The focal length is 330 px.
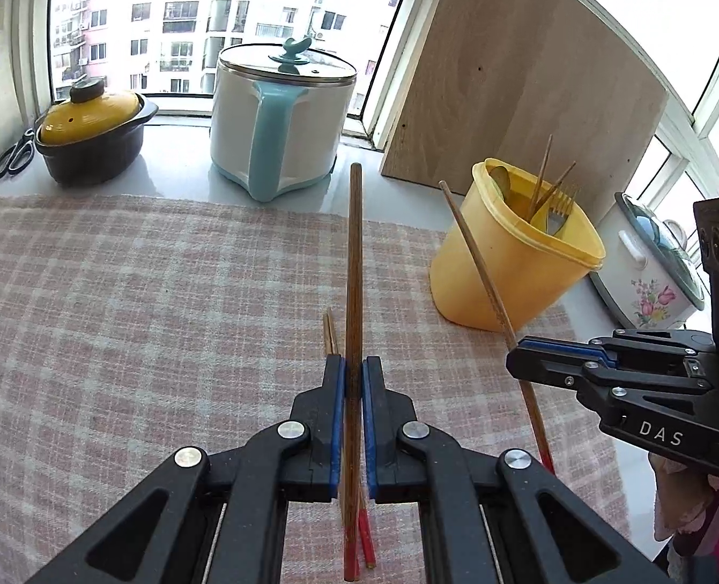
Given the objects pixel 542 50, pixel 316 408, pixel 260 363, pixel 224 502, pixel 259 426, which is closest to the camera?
pixel 224 502

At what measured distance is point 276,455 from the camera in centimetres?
6.9

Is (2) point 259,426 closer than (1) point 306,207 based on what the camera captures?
Yes

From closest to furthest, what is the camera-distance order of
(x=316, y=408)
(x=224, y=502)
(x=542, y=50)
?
(x=224, y=502), (x=316, y=408), (x=542, y=50)

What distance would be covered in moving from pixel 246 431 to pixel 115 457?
4.16 inches

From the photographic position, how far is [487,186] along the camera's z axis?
9.68 inches

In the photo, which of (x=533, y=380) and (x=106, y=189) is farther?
(x=106, y=189)

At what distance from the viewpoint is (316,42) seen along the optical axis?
416 millimetres

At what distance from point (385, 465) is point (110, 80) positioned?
68.3cm

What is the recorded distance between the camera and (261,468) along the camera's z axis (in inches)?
2.52

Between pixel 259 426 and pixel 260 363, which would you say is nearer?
pixel 259 426

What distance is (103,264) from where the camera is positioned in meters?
0.25

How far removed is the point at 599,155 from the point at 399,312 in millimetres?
531

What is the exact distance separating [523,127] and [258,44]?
414mm

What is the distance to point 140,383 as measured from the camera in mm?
204

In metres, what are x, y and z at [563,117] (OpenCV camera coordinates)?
(0.346, -0.288, 0.419)

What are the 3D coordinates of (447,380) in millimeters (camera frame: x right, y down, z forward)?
(81, 81, 289)

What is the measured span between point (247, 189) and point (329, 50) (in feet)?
0.96

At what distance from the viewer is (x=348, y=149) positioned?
501 millimetres

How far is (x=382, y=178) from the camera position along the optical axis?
47.3cm

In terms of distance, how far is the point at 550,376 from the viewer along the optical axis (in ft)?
0.47

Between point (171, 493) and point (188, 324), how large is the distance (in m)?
0.22

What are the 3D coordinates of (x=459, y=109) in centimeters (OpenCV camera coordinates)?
(14.6, -26.2, 40.9)
